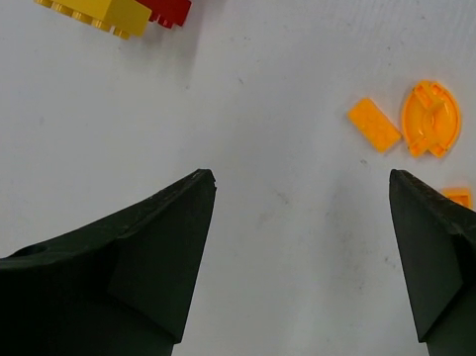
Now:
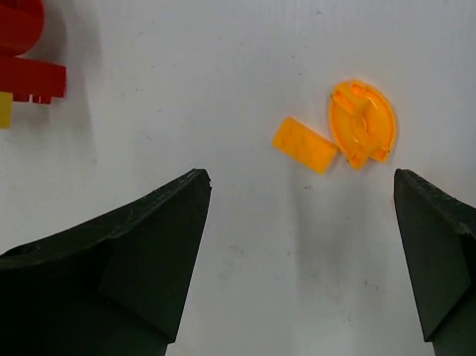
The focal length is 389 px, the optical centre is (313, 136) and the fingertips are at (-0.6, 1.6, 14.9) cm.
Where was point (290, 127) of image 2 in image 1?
[366, 106]
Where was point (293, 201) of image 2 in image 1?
[347, 169]
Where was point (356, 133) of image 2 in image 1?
[423, 127]
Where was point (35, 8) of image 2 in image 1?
out of view
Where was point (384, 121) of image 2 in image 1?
[450, 123]
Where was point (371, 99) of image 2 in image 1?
[445, 102]
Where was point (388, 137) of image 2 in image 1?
[449, 138]
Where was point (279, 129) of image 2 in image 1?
[356, 105]
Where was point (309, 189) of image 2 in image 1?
[364, 163]
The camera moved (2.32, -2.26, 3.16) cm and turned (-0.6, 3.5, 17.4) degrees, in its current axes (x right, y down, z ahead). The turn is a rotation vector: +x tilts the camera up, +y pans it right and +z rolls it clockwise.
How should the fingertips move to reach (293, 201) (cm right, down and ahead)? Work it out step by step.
Same point in image 1: (347, 169)
Lens distortion: small
With the camera's turn undone = (347, 169) rotated by (0.6, -3.5, -17.4) degrees = (331, 157)
Shift in y = 157 - 201 = -44 px
Pixels from centre = 157 - 136 = 21 px
Depth = (focal length × move down - pixels from centre × move ahead) / shift = (389 × (-2.26) - 21 × 3.16) / (-44) = (-879.14 - 66.36) / (-44) = -945.5 / (-44) = 21.5 cm
Right of the camera = (x - centre x) × depth / focal length = (293 - 313) × 21.5 / 389 = -1.1 cm
Down from the camera = (y - centre y) × depth / focal length = (201 - 136) × 21.5 / 389 = 3.6 cm
From the fingertips = (right, down, depth) - fingertips = (-1.1, 3.6, 21.5) - (-0.6, 1.6, 14.9) = (-0.5, 2.0, 6.6) cm
Would the fingertips close on that exact spot? no
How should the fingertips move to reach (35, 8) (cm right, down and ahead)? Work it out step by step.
Same point in image 1: out of view, so can't triangulate
Estimated depth ≈ 19.3 cm
Right of the camera ≈ -14.0 cm
Down from the camera ≈ -6.4 cm
From the fingertips = (right, down, depth) - fingertips = (-14.0, -6.4, 19.3) - (-0.6, 1.6, 14.9) = (-13.4, -8.0, 4.4) cm
Would the fingertips close on that exact spot? no
